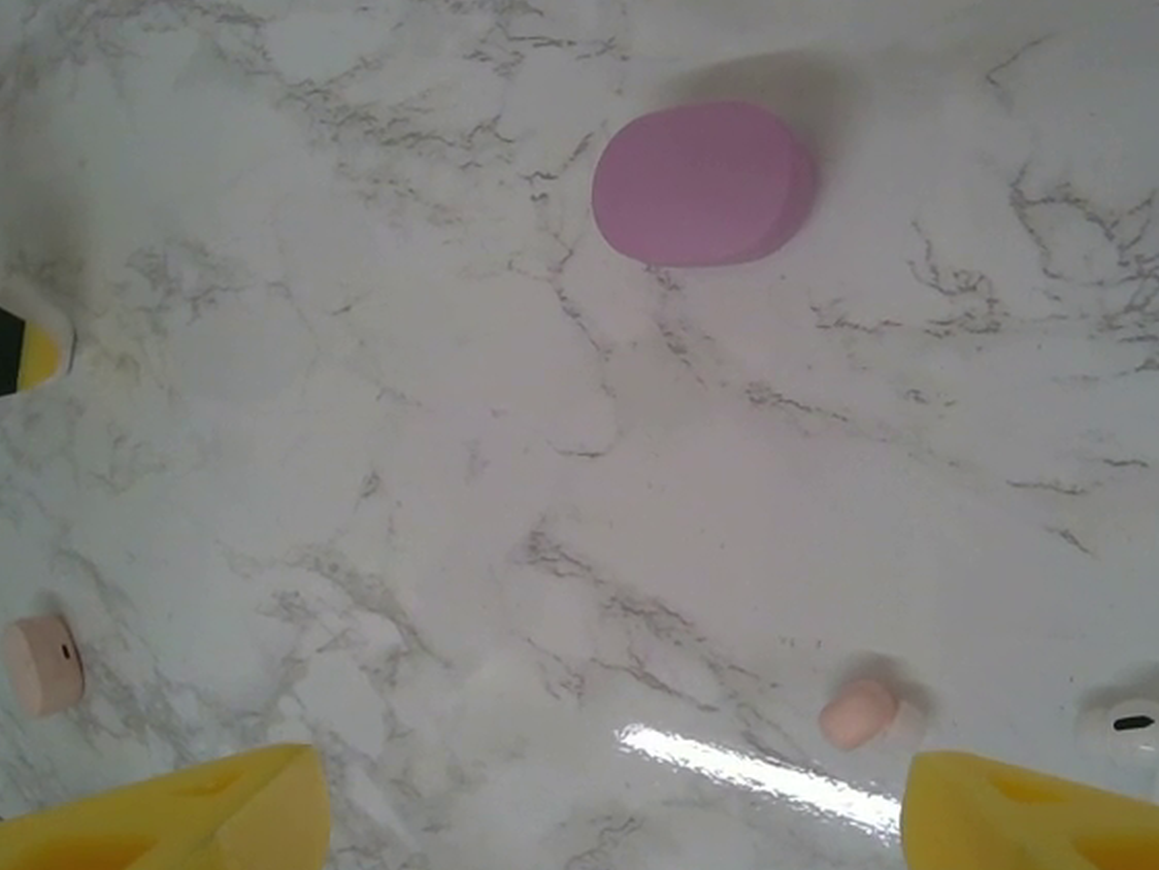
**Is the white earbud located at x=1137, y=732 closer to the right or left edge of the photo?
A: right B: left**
A: right

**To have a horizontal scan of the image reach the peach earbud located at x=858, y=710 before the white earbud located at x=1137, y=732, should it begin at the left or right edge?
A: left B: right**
A: left

